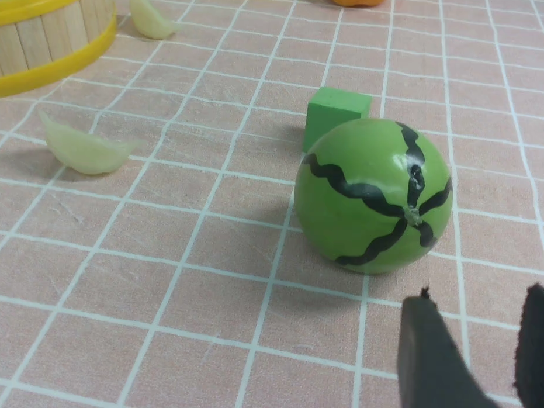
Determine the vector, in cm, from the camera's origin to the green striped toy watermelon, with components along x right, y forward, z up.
(4.5, 20.3, 0.7)
